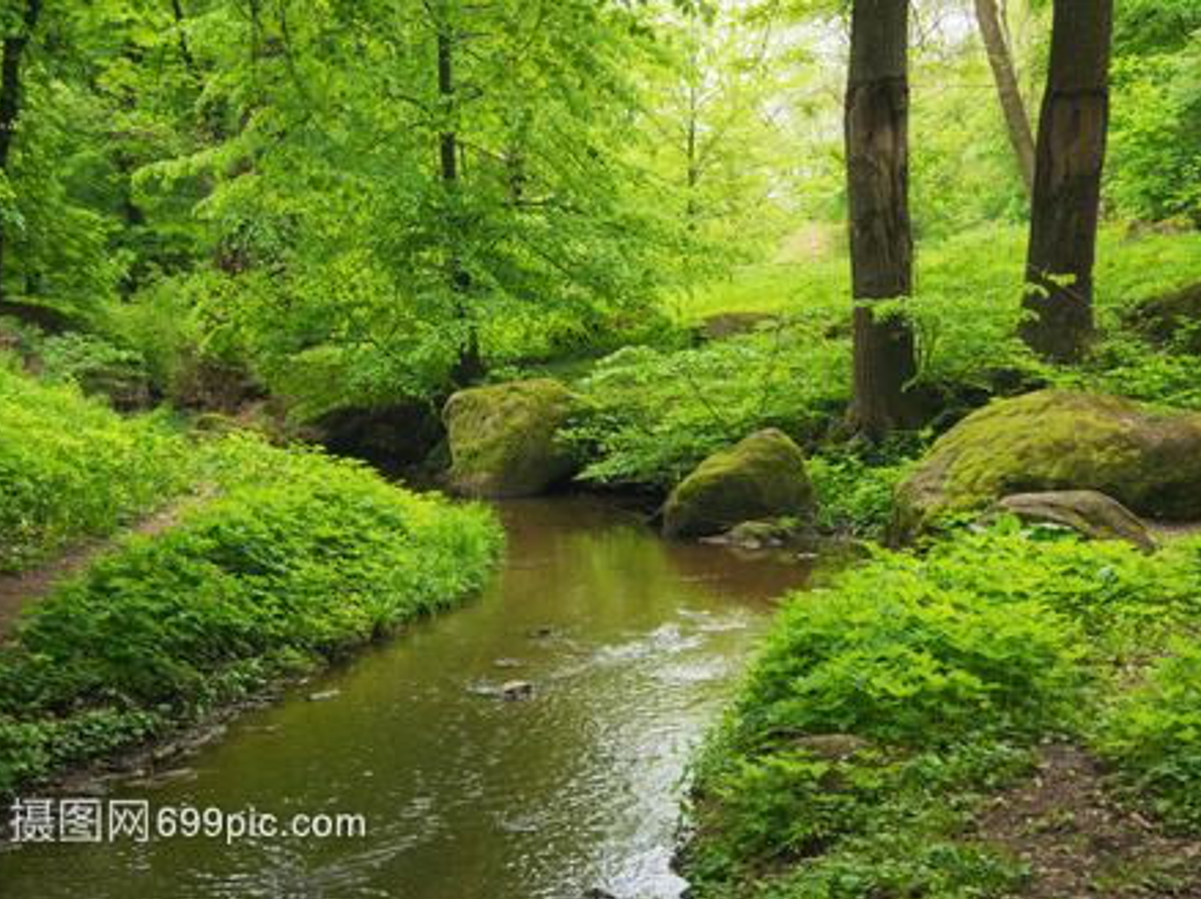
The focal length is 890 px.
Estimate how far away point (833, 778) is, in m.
3.854
